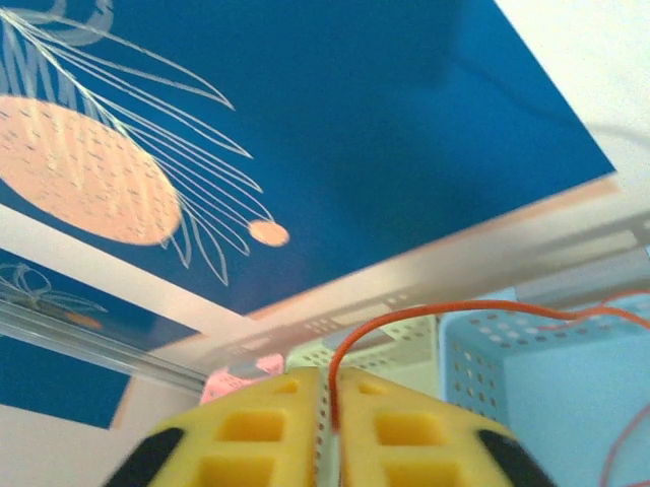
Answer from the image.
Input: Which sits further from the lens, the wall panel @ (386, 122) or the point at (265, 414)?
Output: The wall panel @ (386, 122).
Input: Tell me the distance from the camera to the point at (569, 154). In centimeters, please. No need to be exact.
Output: About 22 centimeters.
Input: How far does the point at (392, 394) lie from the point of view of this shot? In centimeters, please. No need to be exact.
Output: About 8 centimeters.
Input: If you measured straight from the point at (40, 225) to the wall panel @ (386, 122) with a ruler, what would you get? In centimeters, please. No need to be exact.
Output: About 37 centimeters.
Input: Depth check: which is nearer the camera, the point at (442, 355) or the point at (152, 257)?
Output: The point at (442, 355).
